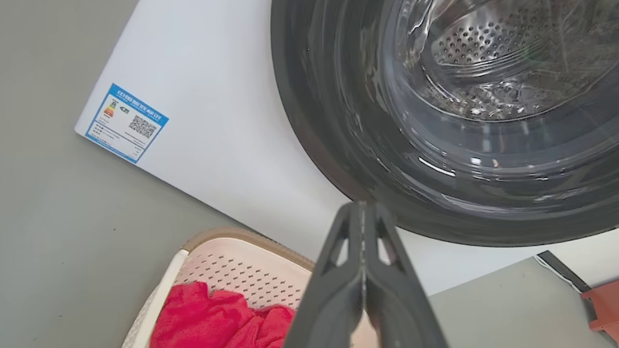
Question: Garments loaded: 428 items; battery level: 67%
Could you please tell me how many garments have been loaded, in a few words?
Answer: 428 items

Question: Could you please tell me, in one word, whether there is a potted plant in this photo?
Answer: No

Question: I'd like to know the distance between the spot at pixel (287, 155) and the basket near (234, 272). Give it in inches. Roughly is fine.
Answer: 6 in

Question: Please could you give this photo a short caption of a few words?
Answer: Gripper facing a front-loading washing machine

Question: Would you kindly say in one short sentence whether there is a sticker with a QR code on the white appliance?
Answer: Yes, the white appliance has a sticker with a QR code on it.

